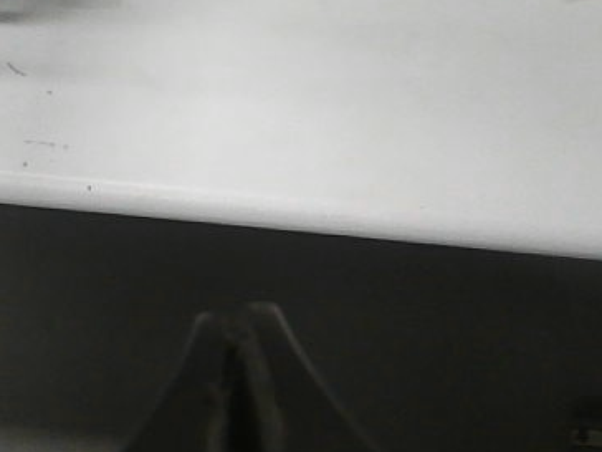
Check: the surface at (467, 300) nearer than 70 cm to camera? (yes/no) No.
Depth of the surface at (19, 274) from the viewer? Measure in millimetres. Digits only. 1093
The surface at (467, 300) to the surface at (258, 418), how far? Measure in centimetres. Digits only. 104.1
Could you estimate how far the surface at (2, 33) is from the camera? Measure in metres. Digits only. 0.376
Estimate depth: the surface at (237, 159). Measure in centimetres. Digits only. 36.4
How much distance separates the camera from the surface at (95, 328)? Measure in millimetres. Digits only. 1075
